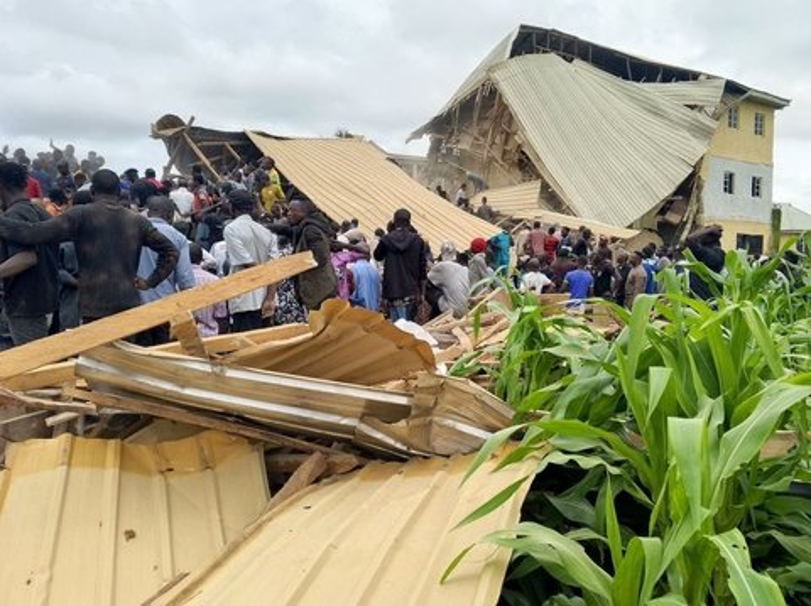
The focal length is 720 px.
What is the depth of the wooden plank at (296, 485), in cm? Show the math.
Endpoints: (267, 511), (324, 454)
Physical span ~ 23.4 cm
Span in pixels = sqrt((324 - 267)**2 + (511 - 454)**2) = 81 px
Distance from the camera = focal length * physical span / span in pixels = 720 * 23.4 / 81 = 208.0 cm
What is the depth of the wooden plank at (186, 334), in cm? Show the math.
Endpoints: (178, 315), (195, 356)
Physical span ~ 13.3 cm
Span in pixels = sqrt((195 - 178)**2 + (356 - 315)**2) = 44 px
Distance from the camera = focal length * physical span / span in pixels = 720 * 13.3 / 44 = 217.6 cm
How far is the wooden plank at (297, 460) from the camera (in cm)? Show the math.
Endpoints: (265, 463), (363, 465)
Physical span ~ 30.3 cm
Span in pixels = sqrt((363 - 265)**2 + (465 - 463)**2) = 98 px
Distance from the camera = focal length * physical span / span in pixels = 720 * 30.3 / 98 = 222.6 cm
